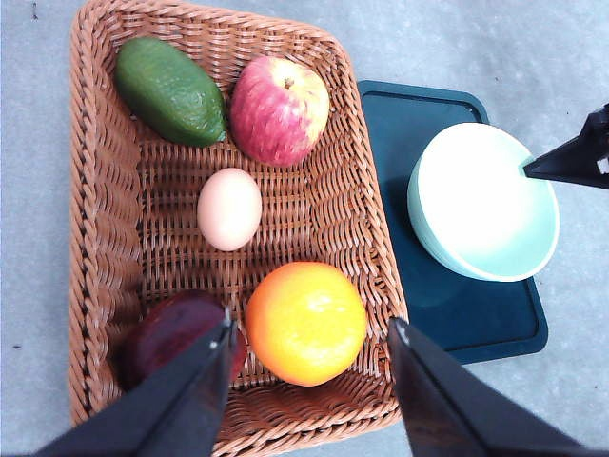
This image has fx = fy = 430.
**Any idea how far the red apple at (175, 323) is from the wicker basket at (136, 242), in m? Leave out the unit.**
0.083

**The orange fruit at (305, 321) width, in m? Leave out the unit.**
0.075

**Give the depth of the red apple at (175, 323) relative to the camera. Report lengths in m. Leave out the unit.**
0.232

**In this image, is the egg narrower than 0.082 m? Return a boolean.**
true

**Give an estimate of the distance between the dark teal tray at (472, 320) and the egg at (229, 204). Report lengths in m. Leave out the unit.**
0.241

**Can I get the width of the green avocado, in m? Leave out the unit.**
0.054

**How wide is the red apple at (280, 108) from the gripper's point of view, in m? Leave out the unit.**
0.067

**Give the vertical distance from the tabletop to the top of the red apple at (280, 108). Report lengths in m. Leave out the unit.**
0.082

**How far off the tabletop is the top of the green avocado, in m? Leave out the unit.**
0.067

